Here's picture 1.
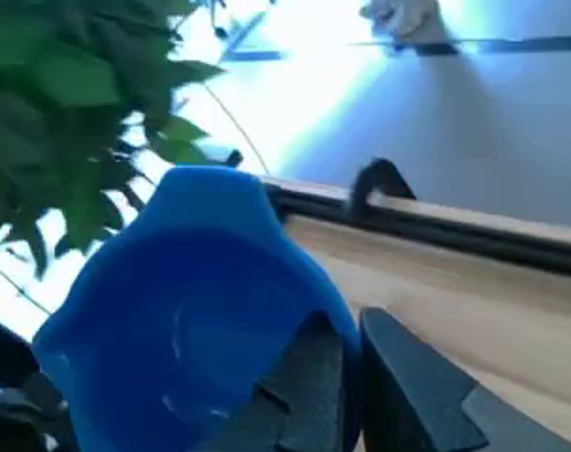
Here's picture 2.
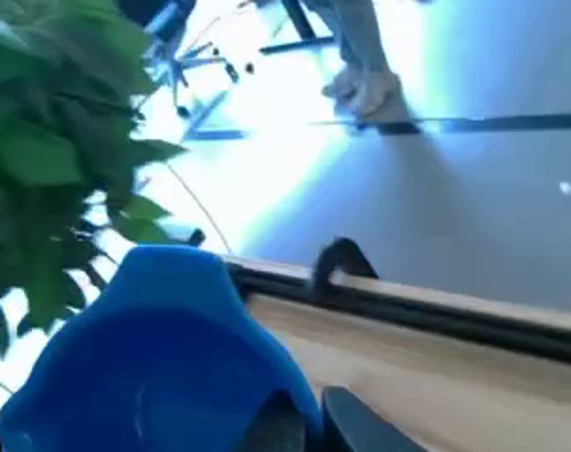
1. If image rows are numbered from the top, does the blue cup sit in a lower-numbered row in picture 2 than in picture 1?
No.
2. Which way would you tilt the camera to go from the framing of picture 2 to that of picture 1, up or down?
Down.
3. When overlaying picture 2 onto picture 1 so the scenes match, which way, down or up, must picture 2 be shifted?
Up.
